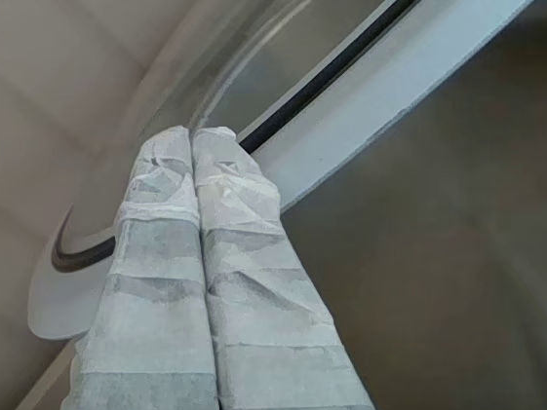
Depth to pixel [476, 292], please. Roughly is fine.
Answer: Approximately 0.37 metres.
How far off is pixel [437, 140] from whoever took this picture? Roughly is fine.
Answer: Approximately 0.41 metres.
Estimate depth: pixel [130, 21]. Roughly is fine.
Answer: Approximately 0.44 metres.
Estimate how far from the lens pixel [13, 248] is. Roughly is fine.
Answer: Approximately 0.45 metres.
